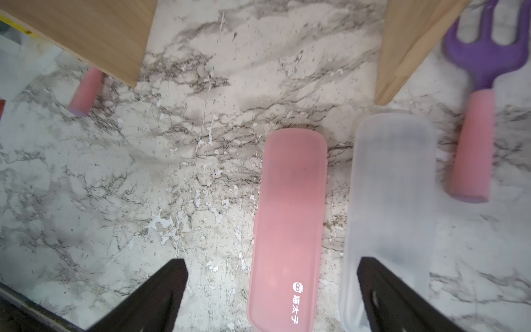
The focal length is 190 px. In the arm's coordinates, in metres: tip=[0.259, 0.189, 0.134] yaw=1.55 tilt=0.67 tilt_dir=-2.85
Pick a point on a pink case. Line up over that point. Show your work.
Pink case: pixel (290, 213)
Going straight down, the gripper lands at: (297, 231)
Offset right in the image: about -0.007 m
Offset up in the image: about 0.019 m
Image right, in the arm's axes = (cos(yaw), sin(yaw)) = (cos(1.55), sin(1.55)) = (0.021, 1.000)
Image up, in the arm's axes = (-sin(yaw), cos(yaw)) = (-1.000, 0.021)
Move = offset right * image right + offset up * image up = -0.007 * (0.021, 1.000) + 0.019 * (-1.000, 0.021) = (-0.019, -0.007) m
Goal = tip + move = (0.259, 0.189) + (-0.019, -0.007) = (0.240, 0.182) m
Length of the move = sqrt((-0.019)^2 + (-0.007)^2) = 0.02025 m
Lined up before moving (within 0.02 m)? 0.02025 >= 0.02, so no
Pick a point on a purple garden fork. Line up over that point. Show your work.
Purple garden fork: pixel (482, 65)
Going straight down, the gripper lands at: (297, 231)
Offset right in the image: about 0.192 m
Offset up in the image: about 0.162 m
Image right, in the arm's axes = (cos(yaw), sin(yaw)) = (cos(1.55), sin(1.55)) = (0.021, 1.000)
Image up, in the arm's axes = (-sin(yaw), cos(yaw)) = (-1.000, 0.021)
Move = offset right * image right + offset up * image up = 0.192 * (0.021, 1.000) + 0.162 * (-1.000, 0.021) = (-0.158, 0.195) m
Goal = tip + move = (0.259, 0.189) + (-0.158, 0.195) = (0.101, 0.384) m
Length of the move = sqrt((-0.158)^2 + 0.195^2) = 0.251 m
Lined up before moving (within 0.02 m)? 0.251 >= 0.02, so no
